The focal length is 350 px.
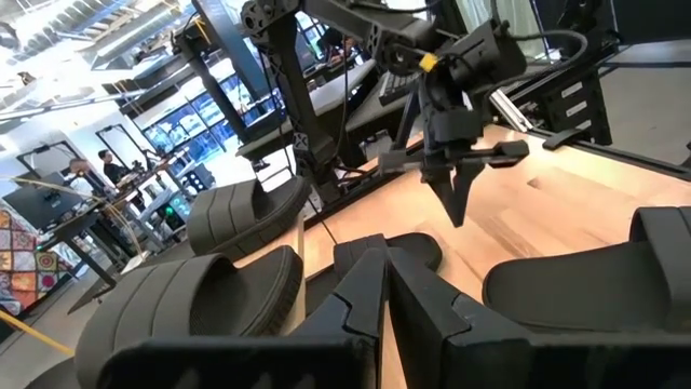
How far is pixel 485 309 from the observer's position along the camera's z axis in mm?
66

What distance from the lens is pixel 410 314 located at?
0.078 m

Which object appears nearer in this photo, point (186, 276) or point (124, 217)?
point (186, 276)

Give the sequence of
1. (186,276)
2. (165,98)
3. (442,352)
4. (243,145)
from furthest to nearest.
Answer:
(165,98)
(243,145)
(186,276)
(442,352)

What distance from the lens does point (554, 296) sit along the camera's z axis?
28.5 centimetres

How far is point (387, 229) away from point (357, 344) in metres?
0.561

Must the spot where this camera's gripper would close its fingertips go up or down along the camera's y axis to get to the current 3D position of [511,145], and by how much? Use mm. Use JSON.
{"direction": "up", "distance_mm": 82}

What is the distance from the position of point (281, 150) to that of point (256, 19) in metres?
0.719

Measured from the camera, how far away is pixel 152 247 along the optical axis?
14.919ft

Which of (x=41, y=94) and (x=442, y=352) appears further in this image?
(x=41, y=94)

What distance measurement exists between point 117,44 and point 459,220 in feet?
19.206

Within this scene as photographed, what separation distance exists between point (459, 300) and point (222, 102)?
50.15 inches

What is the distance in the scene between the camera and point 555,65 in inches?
30.12

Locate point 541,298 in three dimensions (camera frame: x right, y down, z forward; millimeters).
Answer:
(161, 84, 289)

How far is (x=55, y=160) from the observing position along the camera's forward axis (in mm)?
4486

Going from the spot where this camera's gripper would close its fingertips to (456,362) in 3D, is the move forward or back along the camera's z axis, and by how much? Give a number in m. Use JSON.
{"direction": "back", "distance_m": 0.055}

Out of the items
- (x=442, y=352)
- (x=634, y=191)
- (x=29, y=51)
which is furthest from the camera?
(x=29, y=51)

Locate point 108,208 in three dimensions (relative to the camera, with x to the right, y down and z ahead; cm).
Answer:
(-296.4, 11.8, 427.8)

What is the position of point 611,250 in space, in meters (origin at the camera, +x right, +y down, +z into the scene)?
(0.226, 0.044, 0.296)

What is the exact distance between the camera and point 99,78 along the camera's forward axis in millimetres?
4873

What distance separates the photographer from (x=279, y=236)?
0.389 metres

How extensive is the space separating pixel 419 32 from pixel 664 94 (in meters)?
2.581

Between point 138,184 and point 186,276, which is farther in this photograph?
point 138,184

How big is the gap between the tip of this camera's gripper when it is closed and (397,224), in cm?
48.3

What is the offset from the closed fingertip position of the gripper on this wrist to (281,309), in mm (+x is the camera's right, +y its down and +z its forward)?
(-56, 57, 128)

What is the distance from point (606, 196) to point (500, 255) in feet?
0.457

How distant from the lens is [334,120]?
40.48 inches
